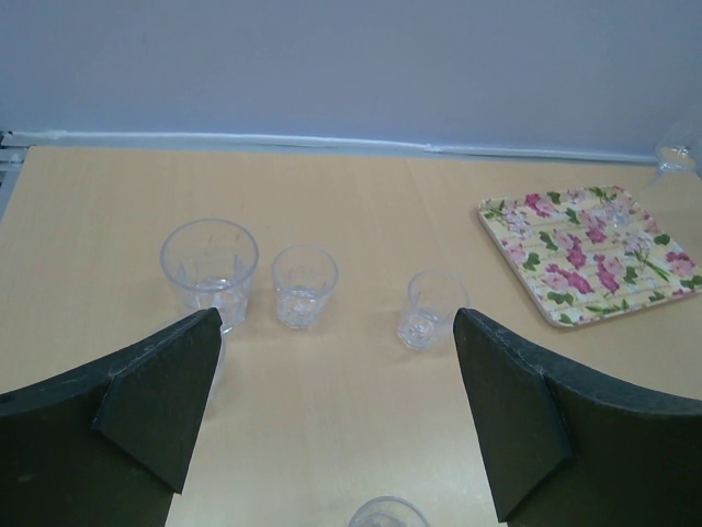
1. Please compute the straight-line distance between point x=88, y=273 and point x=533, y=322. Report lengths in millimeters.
approx 501 millimeters
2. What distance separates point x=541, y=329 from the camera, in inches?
About 20.1 inches from the camera.
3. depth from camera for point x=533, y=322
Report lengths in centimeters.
Point x=533, y=322 sits about 51.5 centimeters away.
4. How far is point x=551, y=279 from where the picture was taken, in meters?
Maybe 0.560 meters.
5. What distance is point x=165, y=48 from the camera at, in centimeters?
51.4 centimeters from the camera.
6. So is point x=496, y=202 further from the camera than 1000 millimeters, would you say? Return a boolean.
False
